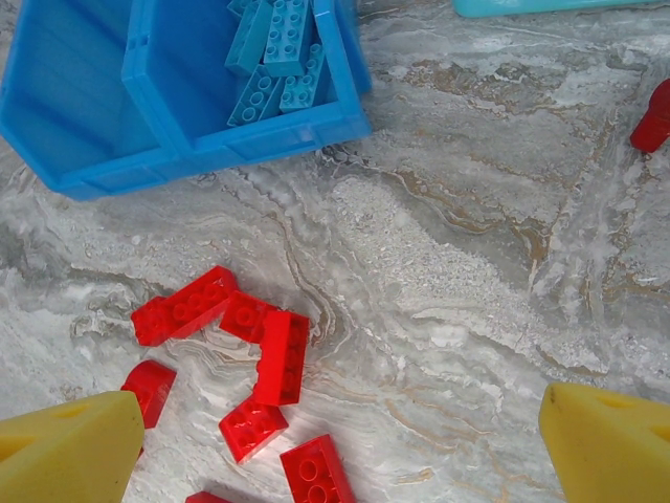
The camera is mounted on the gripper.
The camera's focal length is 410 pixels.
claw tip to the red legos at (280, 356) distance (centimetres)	19.6
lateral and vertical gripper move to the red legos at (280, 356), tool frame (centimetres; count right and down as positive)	-3.9, 11.3
